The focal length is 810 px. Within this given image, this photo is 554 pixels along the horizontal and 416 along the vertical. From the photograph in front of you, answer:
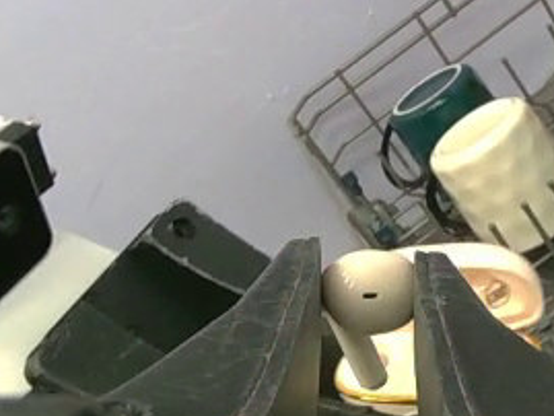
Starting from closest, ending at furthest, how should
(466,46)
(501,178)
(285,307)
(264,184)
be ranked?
1. (285,307)
2. (501,178)
3. (264,184)
4. (466,46)

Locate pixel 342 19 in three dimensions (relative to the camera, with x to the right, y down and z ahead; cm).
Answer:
(6.3, -17.6, 74.5)

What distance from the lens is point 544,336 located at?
52.7 centimetres

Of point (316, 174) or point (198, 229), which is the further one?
point (316, 174)

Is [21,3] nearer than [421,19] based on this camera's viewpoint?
Yes

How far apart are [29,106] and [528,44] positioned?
1.606 ft

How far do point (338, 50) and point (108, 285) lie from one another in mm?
547

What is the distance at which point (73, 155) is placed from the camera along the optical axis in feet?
2.173

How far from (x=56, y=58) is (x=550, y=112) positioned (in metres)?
0.422

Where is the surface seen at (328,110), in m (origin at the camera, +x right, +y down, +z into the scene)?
(0.049, -0.091, 0.745)

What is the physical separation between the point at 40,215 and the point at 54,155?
0.427 metres

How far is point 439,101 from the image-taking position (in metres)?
0.620

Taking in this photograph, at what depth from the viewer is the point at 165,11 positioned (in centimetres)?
67.5

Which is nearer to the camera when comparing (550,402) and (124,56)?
(550,402)

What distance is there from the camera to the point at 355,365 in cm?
15.6

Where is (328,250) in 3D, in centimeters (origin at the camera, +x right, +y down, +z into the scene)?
(5.1, 4.0, 77.7)

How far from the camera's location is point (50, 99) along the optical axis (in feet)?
2.151

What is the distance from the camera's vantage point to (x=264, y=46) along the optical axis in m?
0.716

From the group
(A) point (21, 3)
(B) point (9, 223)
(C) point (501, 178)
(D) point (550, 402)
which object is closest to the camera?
(D) point (550, 402)

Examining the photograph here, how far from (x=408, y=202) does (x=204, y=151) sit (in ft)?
0.611

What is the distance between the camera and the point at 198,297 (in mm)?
242

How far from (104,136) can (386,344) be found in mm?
502

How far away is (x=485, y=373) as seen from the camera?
0.282 feet
